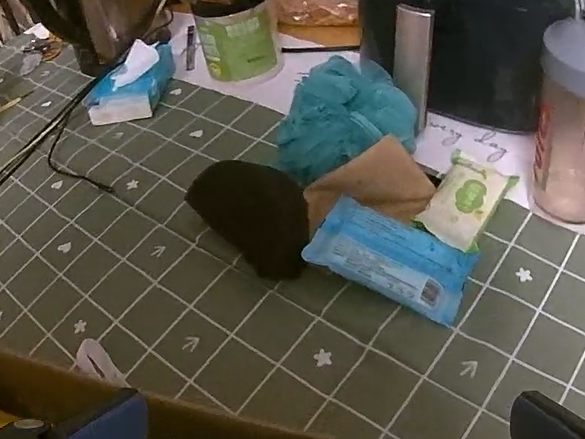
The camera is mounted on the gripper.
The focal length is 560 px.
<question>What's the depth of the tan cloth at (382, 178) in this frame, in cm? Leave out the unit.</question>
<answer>44.3</answer>
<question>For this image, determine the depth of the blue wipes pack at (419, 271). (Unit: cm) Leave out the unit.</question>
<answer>41.9</answer>
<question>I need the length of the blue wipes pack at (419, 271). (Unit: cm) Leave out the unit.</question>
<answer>12.0</answer>
